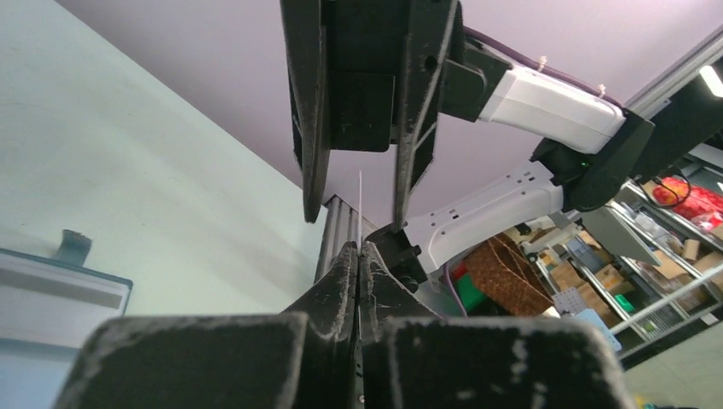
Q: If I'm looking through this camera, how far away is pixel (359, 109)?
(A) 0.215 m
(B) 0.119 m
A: (A) 0.215 m
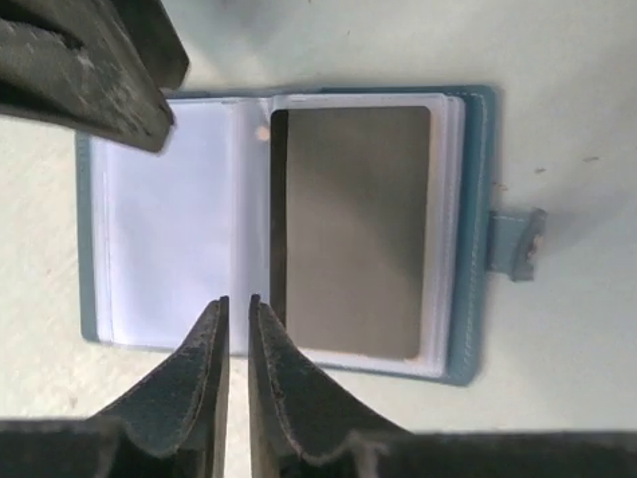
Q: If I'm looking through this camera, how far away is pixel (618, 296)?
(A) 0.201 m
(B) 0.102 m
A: (A) 0.201 m
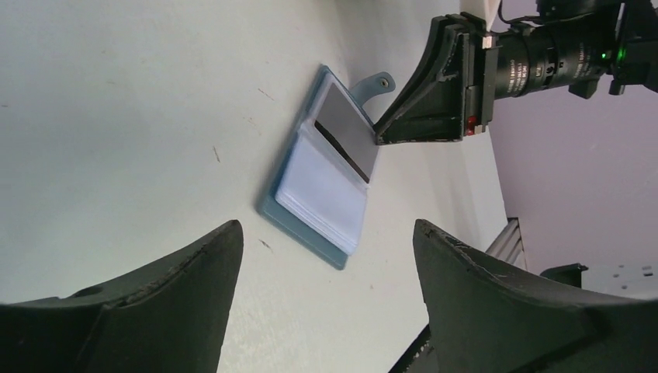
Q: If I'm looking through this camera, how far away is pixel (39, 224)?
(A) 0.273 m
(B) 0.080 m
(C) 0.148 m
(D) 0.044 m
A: (C) 0.148 m
